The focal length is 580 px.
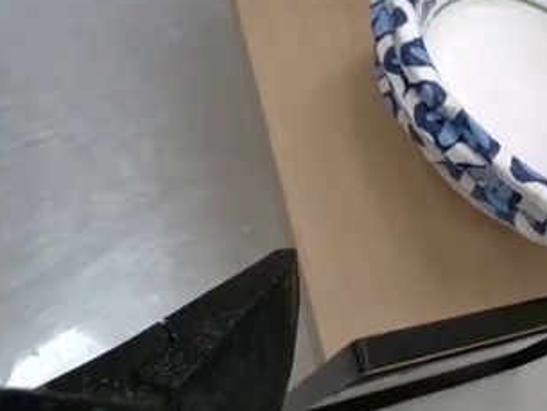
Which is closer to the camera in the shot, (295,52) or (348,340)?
(348,340)

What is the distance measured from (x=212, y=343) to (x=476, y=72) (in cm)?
23.1

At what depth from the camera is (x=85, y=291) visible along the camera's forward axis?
1.182 ft

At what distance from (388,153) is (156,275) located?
0.175 m

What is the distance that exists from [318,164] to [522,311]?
0.340ft

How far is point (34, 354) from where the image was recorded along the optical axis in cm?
33.9

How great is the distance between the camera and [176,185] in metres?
0.405

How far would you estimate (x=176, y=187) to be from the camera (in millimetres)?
404

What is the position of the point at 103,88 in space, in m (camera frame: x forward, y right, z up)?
(0.424, -0.114, 0.081)

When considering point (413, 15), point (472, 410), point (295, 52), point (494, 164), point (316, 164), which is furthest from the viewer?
point (472, 410)

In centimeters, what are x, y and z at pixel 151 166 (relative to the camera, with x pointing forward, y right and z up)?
(40.7, -7.8, 2.7)

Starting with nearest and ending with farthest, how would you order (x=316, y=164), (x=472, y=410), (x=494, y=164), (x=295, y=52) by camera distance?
(x=494, y=164), (x=316, y=164), (x=295, y=52), (x=472, y=410)

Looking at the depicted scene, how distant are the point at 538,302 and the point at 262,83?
15.1cm

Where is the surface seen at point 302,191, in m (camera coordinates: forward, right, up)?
(0.241, 0.012, 0.006)

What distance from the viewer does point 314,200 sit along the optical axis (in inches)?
9.49

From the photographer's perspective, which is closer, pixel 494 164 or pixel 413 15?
pixel 494 164

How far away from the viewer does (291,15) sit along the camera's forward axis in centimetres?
29.6

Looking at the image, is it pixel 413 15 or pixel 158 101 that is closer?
pixel 413 15

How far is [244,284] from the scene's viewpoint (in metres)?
0.091

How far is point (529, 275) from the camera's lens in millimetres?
254

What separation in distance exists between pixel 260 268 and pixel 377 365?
0.106 metres

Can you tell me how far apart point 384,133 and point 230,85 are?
0.209 m

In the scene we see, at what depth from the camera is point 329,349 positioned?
0.696ft
